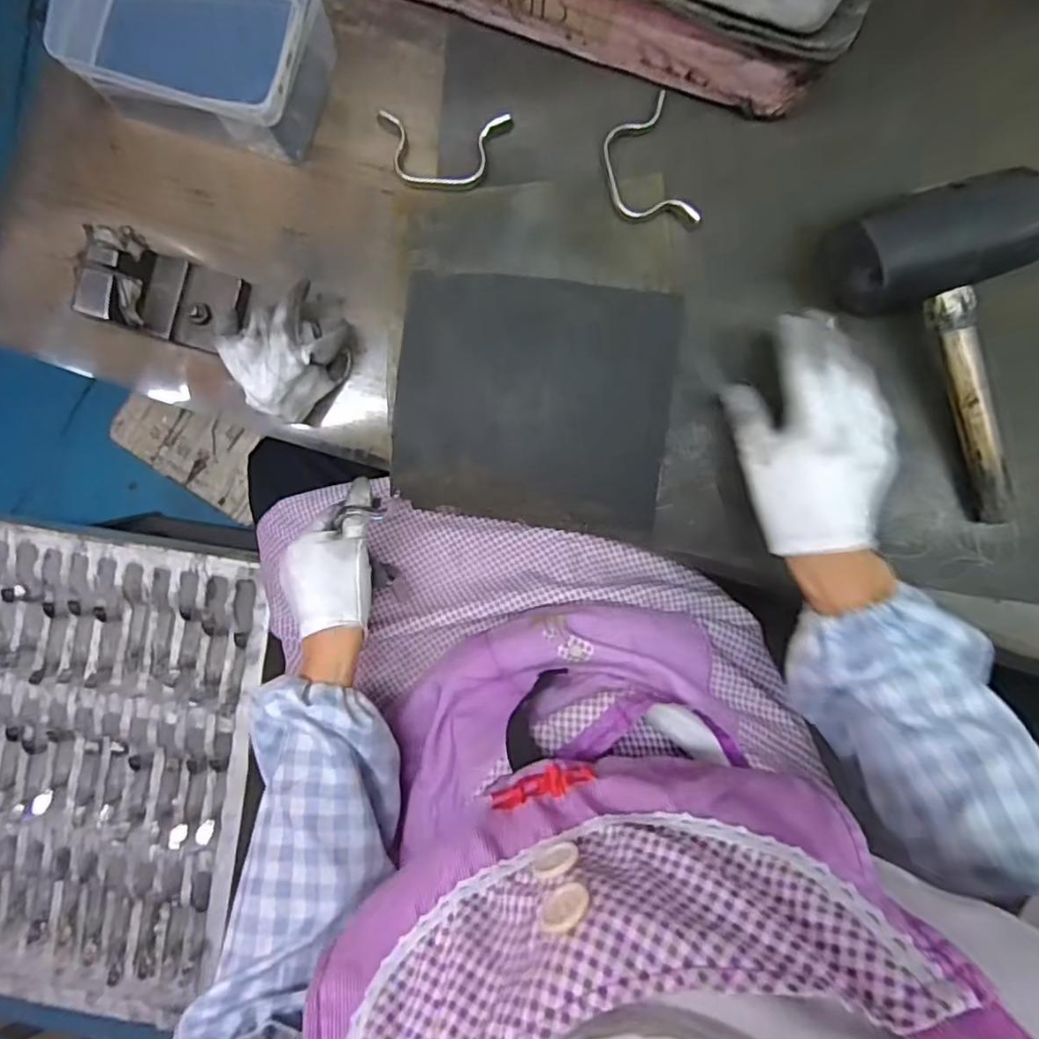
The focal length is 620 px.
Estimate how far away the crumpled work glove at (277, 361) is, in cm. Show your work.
Endpoints: (245, 402), (344, 318)
True size ≈ 9.6 cm
Size in pixels = √((344 − 245)² + (402 − 318)²) = 130 px
Depth = focal length × true size ÷ size in pixels = 620 × 9.6 ÷ 130 = 45.8 cm
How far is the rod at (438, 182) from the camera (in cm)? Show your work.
Endpoints: (376, 120), (514, 122)
True size ≈ 10.7 cm
Size in pixels = √((514 − 376)² + (122 − 120)²) = 138 px
Depth = focal length × true size ÷ size in pixels = 620 × 10.7 ÷ 138 = 48.1 cm
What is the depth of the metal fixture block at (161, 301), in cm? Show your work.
Endpoints: (74, 269), (243, 320)
True size ≈ 13.3 cm
Size in pixels = √((243 − 74)² + (320 − 269)²) = 177 px
Depth = focal length × true size ÷ size in pixels = 620 × 13.3 ÷ 177 = 46.6 cm
